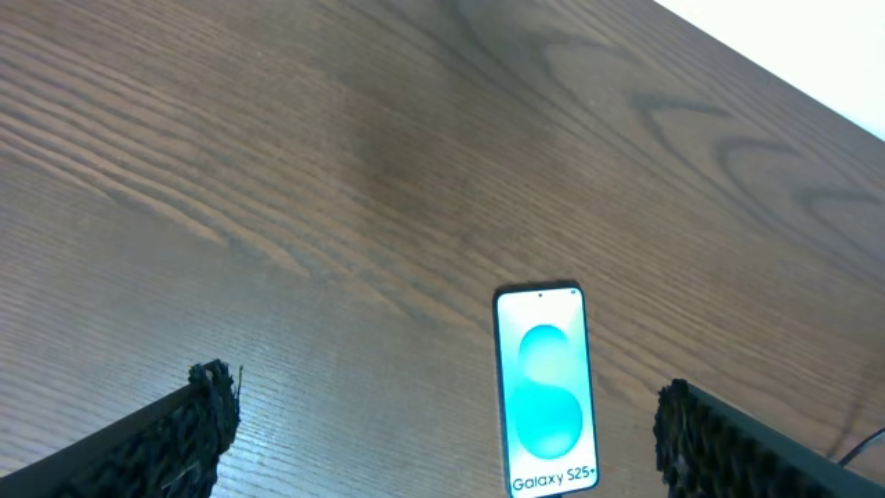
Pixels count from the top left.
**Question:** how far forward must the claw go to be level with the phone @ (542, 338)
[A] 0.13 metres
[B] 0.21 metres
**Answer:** [B]

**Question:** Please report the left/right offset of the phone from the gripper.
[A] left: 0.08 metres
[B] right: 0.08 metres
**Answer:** [B]

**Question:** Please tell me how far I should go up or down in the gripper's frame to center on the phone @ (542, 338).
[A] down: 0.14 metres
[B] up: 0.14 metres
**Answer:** [A]

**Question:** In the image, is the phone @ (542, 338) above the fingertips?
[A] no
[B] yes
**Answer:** [B]

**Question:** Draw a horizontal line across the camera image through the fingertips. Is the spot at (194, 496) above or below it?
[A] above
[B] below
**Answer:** [B]

